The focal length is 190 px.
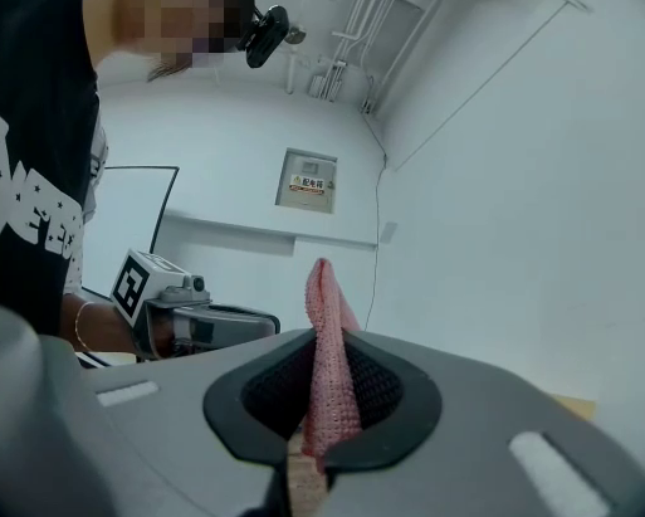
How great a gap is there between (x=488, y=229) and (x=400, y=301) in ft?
2.504

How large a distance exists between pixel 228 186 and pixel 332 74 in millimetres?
1447

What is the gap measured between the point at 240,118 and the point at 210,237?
1097 millimetres

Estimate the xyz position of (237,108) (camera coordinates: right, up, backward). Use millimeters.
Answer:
(-817, 1375, -1362)

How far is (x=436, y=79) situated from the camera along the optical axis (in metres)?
0.859

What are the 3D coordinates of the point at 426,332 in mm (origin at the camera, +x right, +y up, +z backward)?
(600, -443, -997)

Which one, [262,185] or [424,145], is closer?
[424,145]

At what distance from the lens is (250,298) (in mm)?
1356

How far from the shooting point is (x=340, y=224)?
4.714ft

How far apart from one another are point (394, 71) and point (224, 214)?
6.446 feet

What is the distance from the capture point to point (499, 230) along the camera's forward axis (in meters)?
0.614

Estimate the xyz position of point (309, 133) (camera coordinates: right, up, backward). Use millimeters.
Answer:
(-119, 1120, -1490)

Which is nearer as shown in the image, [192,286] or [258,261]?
[192,286]

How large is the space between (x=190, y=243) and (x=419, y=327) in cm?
169.5

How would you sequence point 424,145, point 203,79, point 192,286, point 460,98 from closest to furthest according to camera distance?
point 192,286
point 460,98
point 424,145
point 203,79

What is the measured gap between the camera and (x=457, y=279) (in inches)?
32.94

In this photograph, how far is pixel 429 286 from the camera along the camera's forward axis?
1026 mm

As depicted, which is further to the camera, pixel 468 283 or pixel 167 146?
pixel 167 146

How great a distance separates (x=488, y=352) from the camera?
60.8 centimetres

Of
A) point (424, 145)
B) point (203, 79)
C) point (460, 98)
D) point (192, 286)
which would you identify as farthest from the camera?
point (203, 79)

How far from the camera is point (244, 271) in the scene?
1.367 meters

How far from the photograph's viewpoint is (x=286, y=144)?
1.426 metres

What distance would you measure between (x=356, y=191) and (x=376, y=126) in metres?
0.893
